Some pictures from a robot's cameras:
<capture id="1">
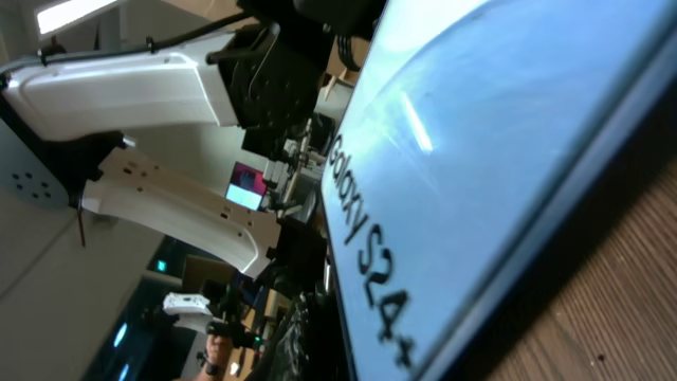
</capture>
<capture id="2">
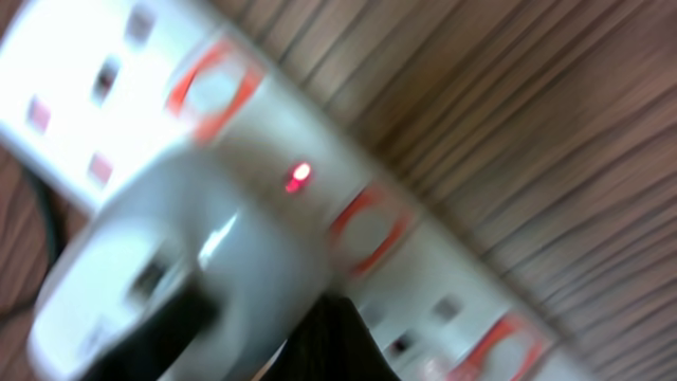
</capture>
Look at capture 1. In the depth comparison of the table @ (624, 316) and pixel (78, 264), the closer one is the table @ (624, 316).
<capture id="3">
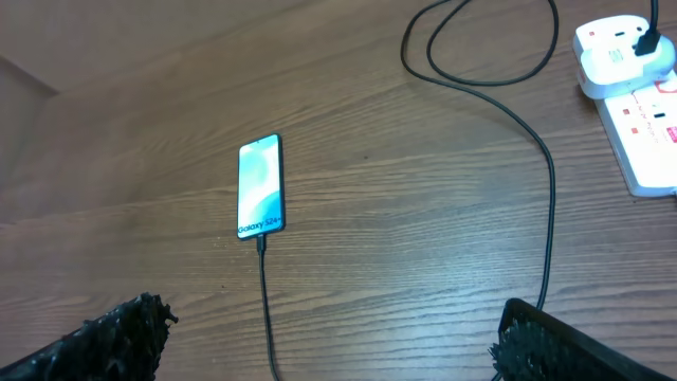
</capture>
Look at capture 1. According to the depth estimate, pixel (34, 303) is 3.35 m from the camera.
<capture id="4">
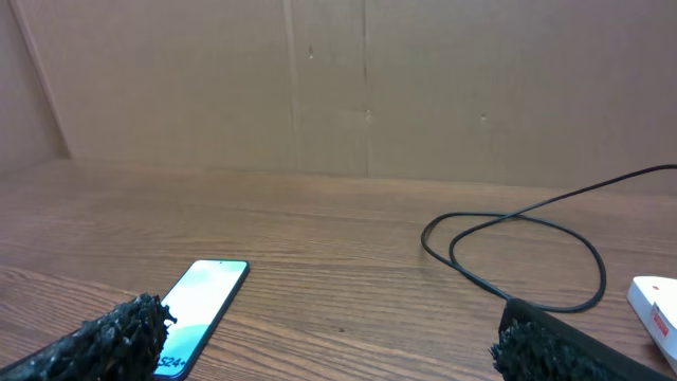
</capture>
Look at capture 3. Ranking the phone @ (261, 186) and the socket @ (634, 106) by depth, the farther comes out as the phone.
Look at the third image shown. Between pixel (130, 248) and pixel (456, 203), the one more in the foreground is pixel (456, 203).
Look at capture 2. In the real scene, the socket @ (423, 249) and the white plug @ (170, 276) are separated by 0.06 m, point to point.
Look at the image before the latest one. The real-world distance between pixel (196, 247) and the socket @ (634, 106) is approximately 0.56 m.
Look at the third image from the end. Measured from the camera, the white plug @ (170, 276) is 0.06 m away.
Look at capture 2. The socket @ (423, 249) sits 0.09 m from the camera.
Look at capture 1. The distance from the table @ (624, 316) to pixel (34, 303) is 4.58 m.
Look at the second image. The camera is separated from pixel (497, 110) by 0.10 m.
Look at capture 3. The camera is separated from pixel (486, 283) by 0.34 m.
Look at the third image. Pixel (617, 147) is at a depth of 0.34 m.
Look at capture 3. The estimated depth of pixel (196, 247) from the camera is 0.52 m.
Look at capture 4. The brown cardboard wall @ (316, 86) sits 0.62 m from the camera.
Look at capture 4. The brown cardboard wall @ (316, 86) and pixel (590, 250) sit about 0.48 m from each other.
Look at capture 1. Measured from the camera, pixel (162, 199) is 0.35 m away.
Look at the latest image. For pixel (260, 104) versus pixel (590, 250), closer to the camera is pixel (590, 250).
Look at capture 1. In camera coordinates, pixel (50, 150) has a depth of 0.30 m.
